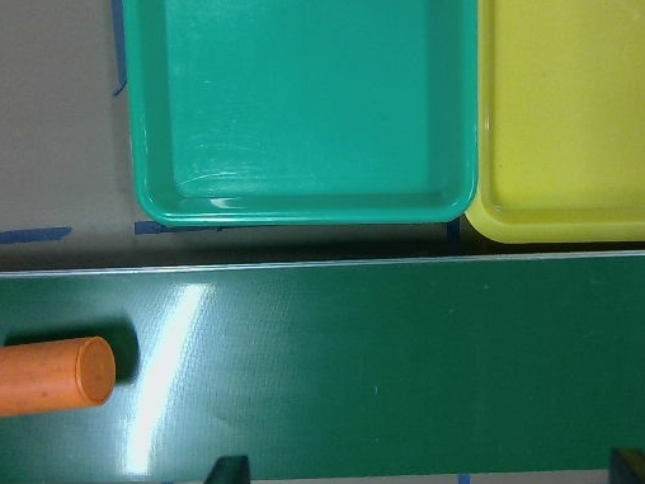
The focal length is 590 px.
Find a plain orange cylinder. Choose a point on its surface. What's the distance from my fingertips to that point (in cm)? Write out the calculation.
Where the fingertips would meet: at (425, 465), depth ≈ 16.0 cm
Plain orange cylinder: at (67, 374), depth ≈ 37.5 cm
Forward = object depth - fingertip depth = 37.5 - 16.0 = 21.5 cm
Right of the fingertips ≈ -21.2 cm
Down from the fingertips ≈ 2.0 cm
Distance = sqrt(forward^2 + right^2 + down^2) = sqrt(21.5^2 + (-21.2)^2 + 2.0^2) = 30.3 cm
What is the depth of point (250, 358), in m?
0.404
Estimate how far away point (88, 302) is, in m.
0.404
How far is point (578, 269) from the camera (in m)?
0.394
